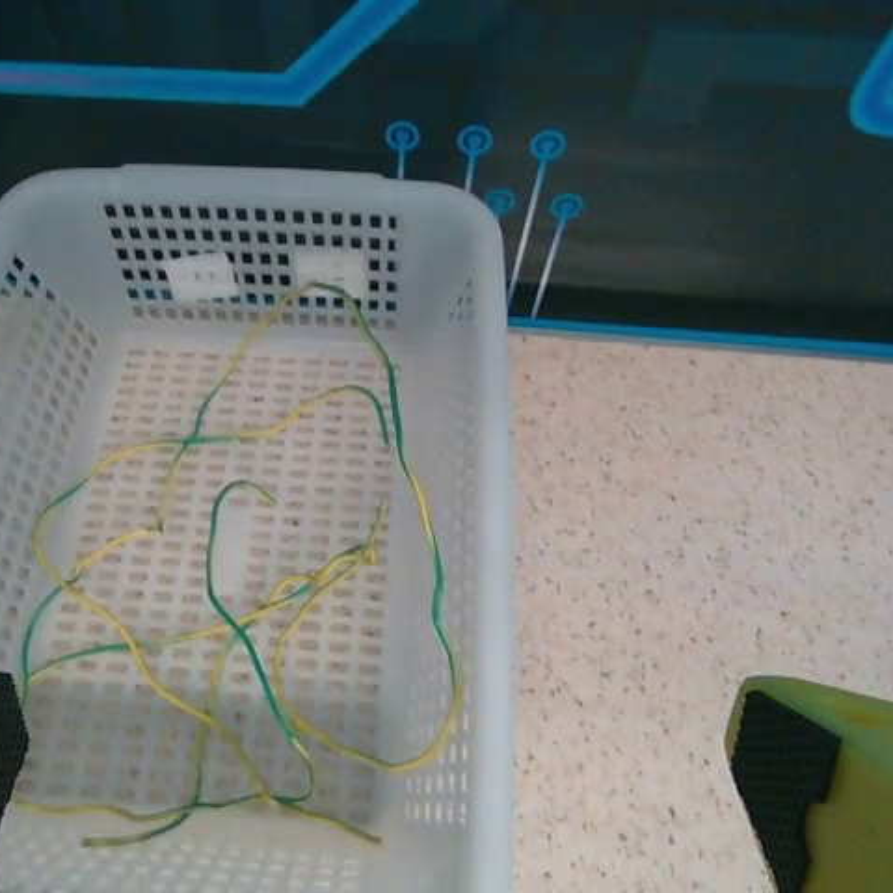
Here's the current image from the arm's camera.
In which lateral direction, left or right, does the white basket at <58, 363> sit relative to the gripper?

left

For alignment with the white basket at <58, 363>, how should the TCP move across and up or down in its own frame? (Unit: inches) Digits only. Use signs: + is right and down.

[-7.0, 2.9]

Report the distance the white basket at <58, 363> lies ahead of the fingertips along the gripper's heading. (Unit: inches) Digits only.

12.5

